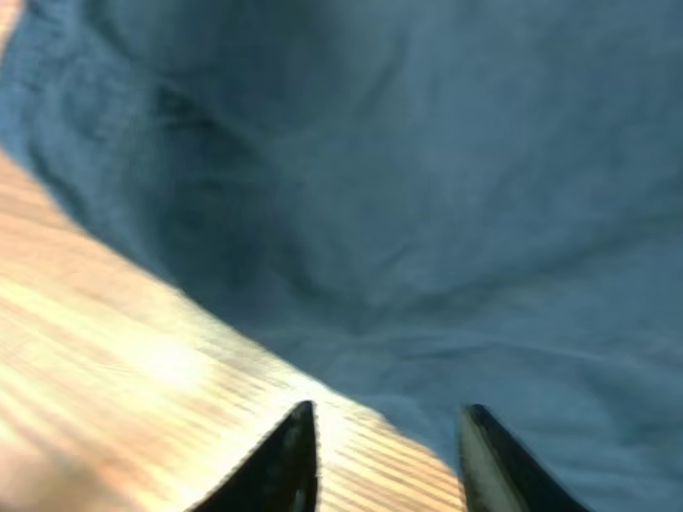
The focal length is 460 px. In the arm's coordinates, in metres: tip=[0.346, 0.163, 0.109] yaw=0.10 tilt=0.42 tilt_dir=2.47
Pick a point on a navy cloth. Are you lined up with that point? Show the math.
Navy cloth: at (503, 199)
Going straight down, the gripper lands at: (483, 296)
Error right in the image ≈ 0.007 m
Error up in the image ≈ 0.044 m
Image right, in the arm's axes = (cos(yaw), sin(yaw)) = (cos(0.10), sin(0.10)) = (0.995, 0.100)
Image up, in the arm's axes = (-sin(yaw), cos(yaw)) = (-0.100, 0.995)
Move = error right · image right + error up · image up = 0.007 · (0.995, 0.100) + 0.044 · (-0.100, 0.995) = (0.003, 0.044) m
Target = tip + move = (0.346, 0.163) + (0.003, 0.044) = (0.349, 0.207) m
Length of the move = √(0.003² + 0.044²) = 0.044 m
Lined up (within 0.02 m)? 0.044 ≥ 0.02, so no
